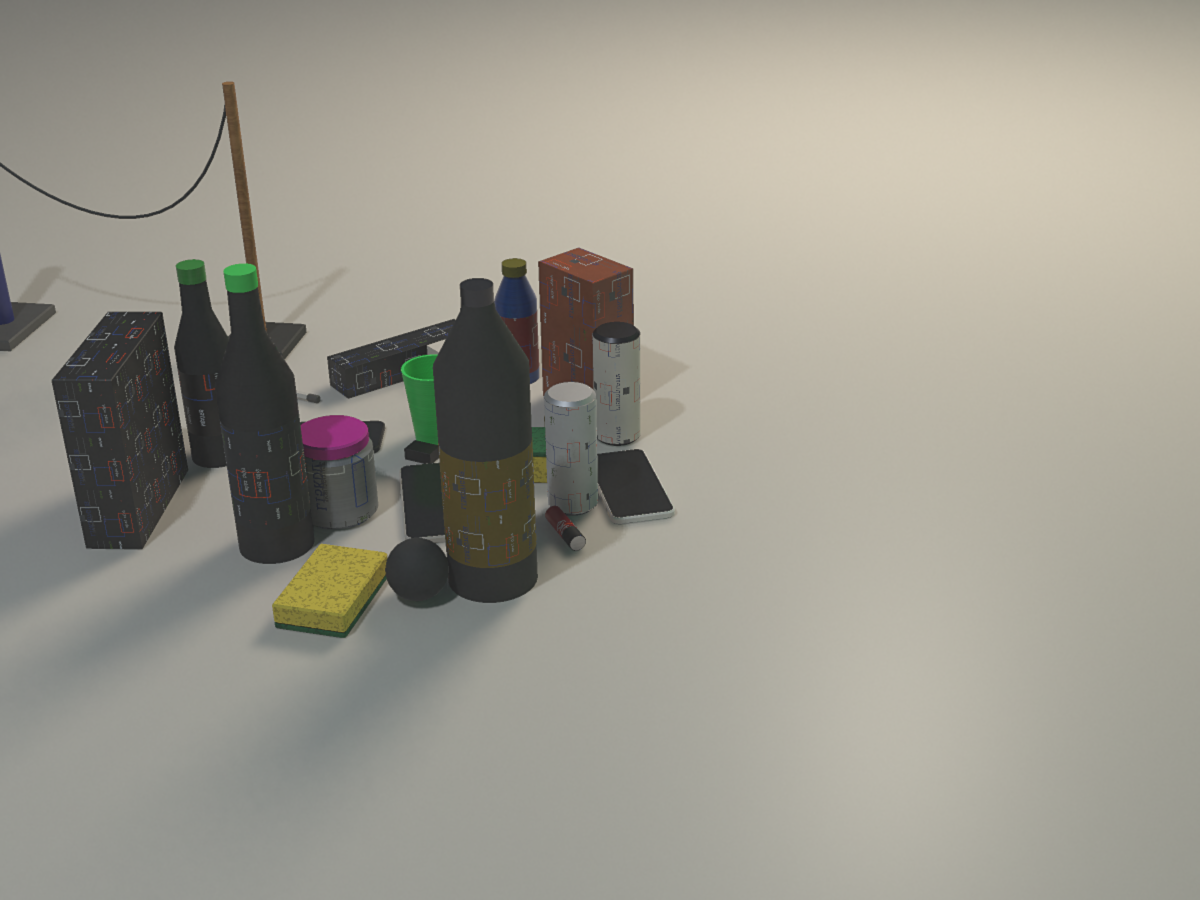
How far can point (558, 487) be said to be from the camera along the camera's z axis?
160.3 centimetres

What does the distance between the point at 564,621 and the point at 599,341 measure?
14.67 inches

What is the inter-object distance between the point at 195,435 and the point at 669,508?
0.534 m

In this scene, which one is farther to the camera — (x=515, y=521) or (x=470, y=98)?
(x=470, y=98)

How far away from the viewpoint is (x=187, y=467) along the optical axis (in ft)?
5.620

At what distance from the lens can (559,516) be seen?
62.36 inches

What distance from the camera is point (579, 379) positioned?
1.800 m

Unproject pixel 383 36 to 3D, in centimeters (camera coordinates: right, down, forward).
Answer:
(-48.4, -92.4, 344.9)

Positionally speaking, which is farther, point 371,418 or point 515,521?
point 371,418

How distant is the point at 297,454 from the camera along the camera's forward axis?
4.967 ft

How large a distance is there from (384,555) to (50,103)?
1.905 metres

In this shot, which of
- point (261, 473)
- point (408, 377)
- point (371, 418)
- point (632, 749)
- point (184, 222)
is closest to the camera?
point (632, 749)

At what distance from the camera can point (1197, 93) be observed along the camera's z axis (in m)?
2.959

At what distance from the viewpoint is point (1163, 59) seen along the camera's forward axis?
10.432 ft

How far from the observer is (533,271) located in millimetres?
2217

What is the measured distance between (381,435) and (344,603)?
1.212 ft

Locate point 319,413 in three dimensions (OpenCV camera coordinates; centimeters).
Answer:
(-33.4, -4.3, 183.5)
